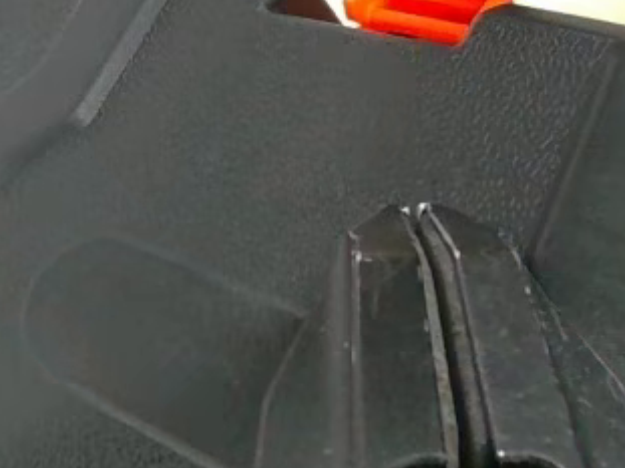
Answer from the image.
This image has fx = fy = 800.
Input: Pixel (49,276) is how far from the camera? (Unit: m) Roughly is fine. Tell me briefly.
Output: The z-distance from the camera to pixel (49,276) is 0.13 m.
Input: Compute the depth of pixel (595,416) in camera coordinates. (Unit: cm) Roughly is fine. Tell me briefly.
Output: From the lens, pixel (595,416) is about 6 cm away.
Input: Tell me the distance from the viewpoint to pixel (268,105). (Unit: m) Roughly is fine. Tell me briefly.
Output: Measured from the camera, pixel (268,105) is 0.13 m away.
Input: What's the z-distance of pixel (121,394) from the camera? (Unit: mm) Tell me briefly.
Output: The camera sees pixel (121,394) at a depth of 113 mm.
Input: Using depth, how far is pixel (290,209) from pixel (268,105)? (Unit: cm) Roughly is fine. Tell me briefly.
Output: Measured point to point, pixel (290,209) and pixel (268,105) are 2 cm apart.
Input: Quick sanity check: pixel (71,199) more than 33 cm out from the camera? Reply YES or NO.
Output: NO
